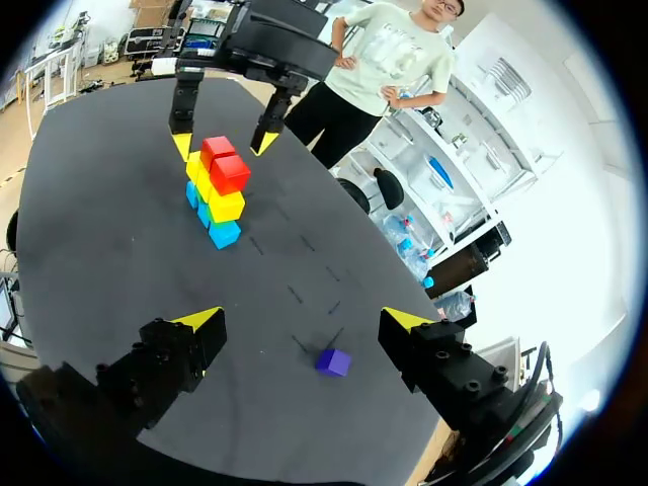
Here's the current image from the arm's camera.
[request] Give the depth of the purple cube near (x=333, y=360) relative to the camera. Give it in centimeters. Reply in plain English.
[reply] The z-distance from the camera to the purple cube near (x=333, y=360) is 23.6 centimeters.
[request] Does the surface at (x=241, y=72) lie farther from the camera than the surface at (x=380, y=205)?
[reply] no
[request] Camera-to-surface at (x=282, y=393) range, in centimeters? Reply in plain English.
[reply] The image puts the surface at (x=282, y=393) at a depth of 21.0 centimeters.
[request] camera to the surface at (x=416, y=134) distance pls
Give it in centimeters. Reply in plain English.
[reply] In this image, the depth of the surface at (x=416, y=134) is roughly 145.9 centimeters.
[request] How far is it from the surface at (x=416, y=134) over to the purple cube near (x=333, y=360), in centimeters? Reply in plain English.
[reply] The real-world distance between the surface at (x=416, y=134) and the purple cube near (x=333, y=360) is approximately 178.9 centimeters.
[request] Of the two, the surface at (x=211, y=172) and the surface at (x=356, y=178), which is closest to the camera? Reply in plain English.
[reply] Checking the surface at (x=211, y=172) against the surface at (x=356, y=178), the one with less depth is the surface at (x=211, y=172).
